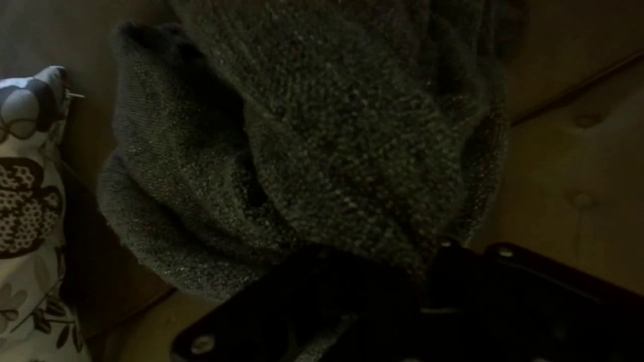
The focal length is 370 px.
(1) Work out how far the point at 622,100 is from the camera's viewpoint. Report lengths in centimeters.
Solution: 42
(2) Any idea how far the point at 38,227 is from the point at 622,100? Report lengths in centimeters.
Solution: 68
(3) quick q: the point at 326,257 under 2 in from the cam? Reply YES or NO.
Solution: NO
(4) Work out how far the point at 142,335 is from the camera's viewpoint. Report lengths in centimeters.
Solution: 51
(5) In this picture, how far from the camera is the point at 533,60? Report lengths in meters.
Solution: 0.40
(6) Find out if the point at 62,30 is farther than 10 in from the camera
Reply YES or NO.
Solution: YES
